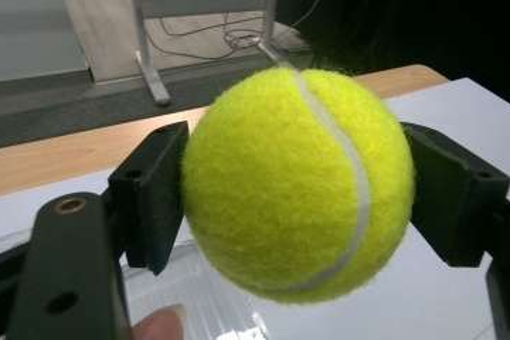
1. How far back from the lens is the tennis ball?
Approximately 7.4 centimeters
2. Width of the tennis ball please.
Approximately 6.6 centimeters
